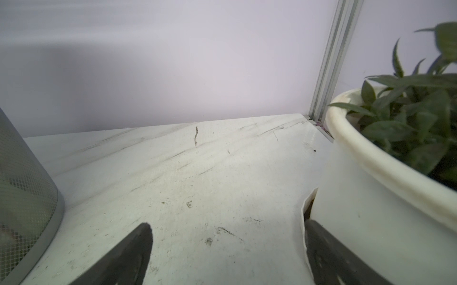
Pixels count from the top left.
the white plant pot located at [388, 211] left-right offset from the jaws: 9 centimeters to the right
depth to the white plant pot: 9 centimeters
